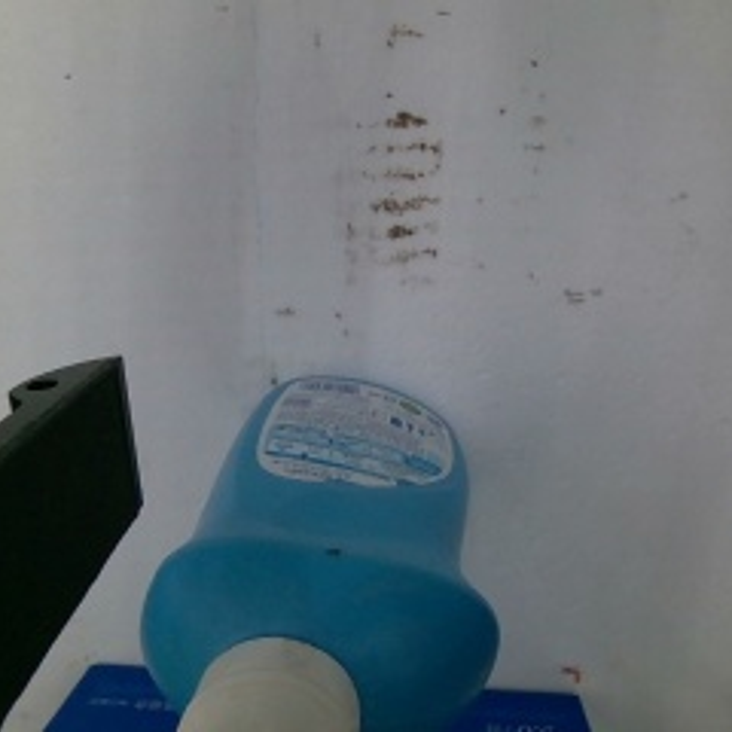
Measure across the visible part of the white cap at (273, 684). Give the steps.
Real size ≈ 2.8 cm
Edge pixels: (199, 684), (352, 684)
Apparent size = 352 - 199 = 153 px
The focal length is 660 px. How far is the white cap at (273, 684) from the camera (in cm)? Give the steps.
Distance from the camera = focal length * real size / apparent size = 660 * 2.8 / 153 = 12.1 cm
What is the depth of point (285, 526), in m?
0.16
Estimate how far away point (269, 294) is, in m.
0.29
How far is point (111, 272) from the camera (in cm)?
29.0
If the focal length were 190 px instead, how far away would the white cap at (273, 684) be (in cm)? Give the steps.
Distance from the camera = focal length * real size / apparent size = 190 * 2.8 / 153 = 3.5 cm
